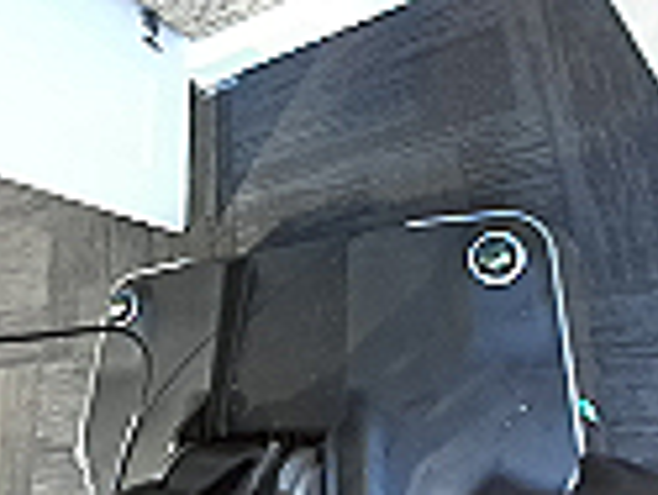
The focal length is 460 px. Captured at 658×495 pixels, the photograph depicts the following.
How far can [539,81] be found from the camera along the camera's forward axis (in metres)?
0.761

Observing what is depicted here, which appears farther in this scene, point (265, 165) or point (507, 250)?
point (265, 165)

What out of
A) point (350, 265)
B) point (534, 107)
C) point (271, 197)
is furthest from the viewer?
point (271, 197)

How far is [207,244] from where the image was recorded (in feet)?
3.365

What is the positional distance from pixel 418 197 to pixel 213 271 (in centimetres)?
38.4

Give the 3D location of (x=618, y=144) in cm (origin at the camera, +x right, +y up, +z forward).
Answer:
(44.6, 15.8, 68.6)

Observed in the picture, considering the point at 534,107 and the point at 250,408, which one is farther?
the point at 534,107

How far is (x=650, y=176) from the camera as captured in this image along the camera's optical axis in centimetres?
65.8

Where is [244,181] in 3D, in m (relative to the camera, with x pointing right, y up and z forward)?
(-0.182, 0.143, 1.013)

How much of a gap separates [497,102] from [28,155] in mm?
750

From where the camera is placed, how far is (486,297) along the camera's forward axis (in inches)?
18.26

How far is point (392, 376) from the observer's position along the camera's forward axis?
486mm

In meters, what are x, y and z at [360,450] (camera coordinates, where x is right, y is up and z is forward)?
(0.033, -0.210, 0.473)

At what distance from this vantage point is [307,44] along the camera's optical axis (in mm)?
1011

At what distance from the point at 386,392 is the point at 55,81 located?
0.701 m

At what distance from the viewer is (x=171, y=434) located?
591 mm

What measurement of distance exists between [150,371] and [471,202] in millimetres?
566

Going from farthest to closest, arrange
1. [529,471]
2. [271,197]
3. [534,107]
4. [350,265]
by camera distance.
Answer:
1. [271,197]
2. [534,107]
3. [350,265]
4. [529,471]

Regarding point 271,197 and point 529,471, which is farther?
point 271,197

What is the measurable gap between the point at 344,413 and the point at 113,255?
34.62 inches

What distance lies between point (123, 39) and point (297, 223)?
0.476 meters

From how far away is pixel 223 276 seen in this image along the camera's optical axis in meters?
0.645

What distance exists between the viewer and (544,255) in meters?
0.450
